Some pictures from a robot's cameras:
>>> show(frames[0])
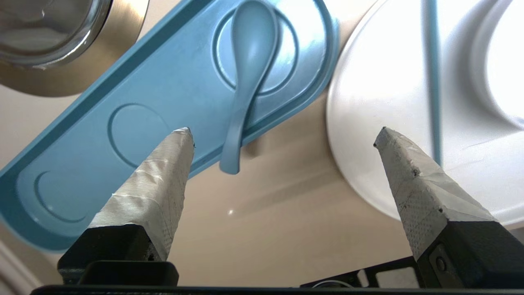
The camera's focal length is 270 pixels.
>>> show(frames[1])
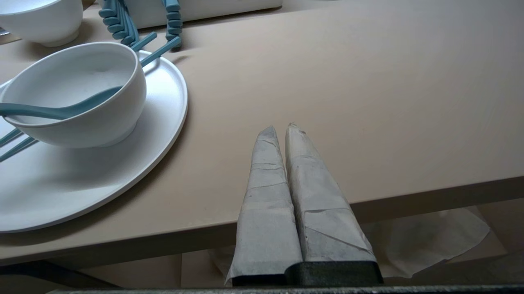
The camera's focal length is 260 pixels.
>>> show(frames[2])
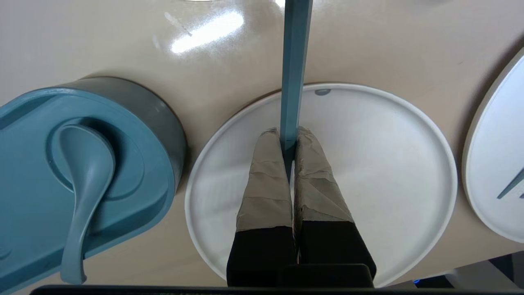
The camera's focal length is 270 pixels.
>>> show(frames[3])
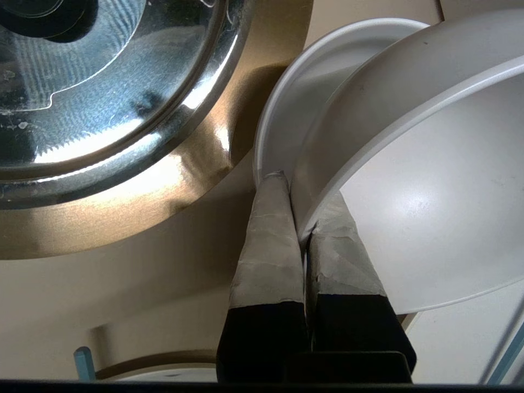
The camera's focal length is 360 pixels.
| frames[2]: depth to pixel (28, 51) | 0.192 m. |
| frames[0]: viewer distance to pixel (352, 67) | 0.240 m. |
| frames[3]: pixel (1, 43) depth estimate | 0.147 m. |
